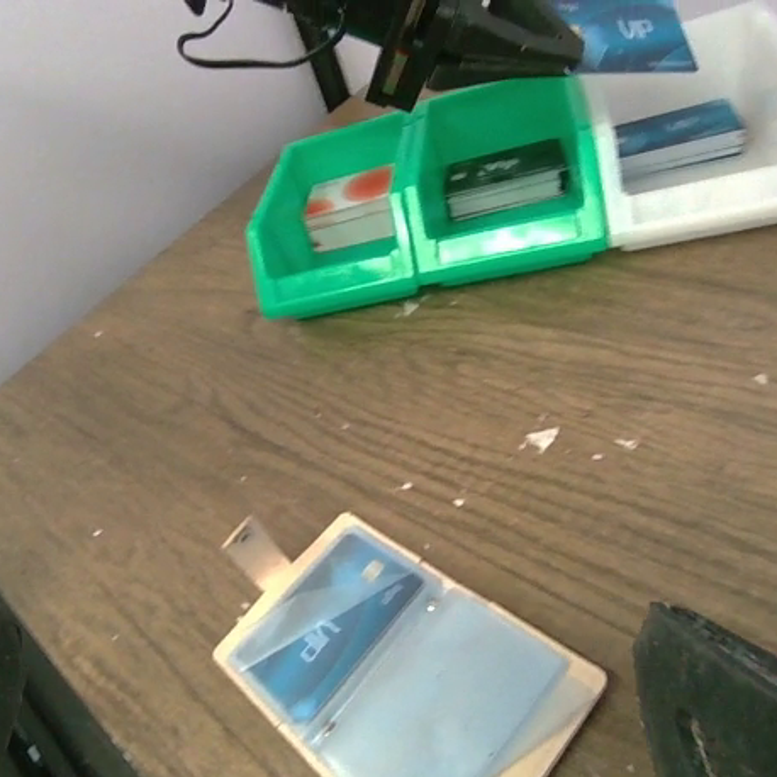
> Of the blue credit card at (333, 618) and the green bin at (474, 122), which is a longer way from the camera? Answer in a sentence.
Of the blue credit card at (333, 618) and the green bin at (474, 122), the one with the larger depth is the green bin.
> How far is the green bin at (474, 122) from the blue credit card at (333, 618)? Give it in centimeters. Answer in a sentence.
The distance of the green bin at (474, 122) from the blue credit card at (333, 618) is about 41 cm.
